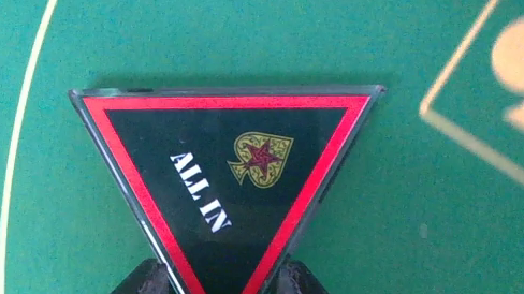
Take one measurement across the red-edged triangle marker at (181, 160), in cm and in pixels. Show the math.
Physical size ≈ 5.6 cm
Endpoints: (71, 98), (299, 227)
Apparent size = √((299 - 71)² + (227 - 98)²) = 262 px
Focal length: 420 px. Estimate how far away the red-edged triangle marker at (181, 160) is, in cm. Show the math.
Distance = focal length · physical size / apparent size = 420 · 5.6 / 262 = 9.0 cm
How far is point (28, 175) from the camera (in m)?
0.101
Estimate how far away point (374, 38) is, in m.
0.097
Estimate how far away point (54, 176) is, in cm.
10.0
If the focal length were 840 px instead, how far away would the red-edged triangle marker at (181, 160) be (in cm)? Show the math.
Distance = focal length · physical size / apparent size = 840 · 5.6 / 262 = 18.0 cm
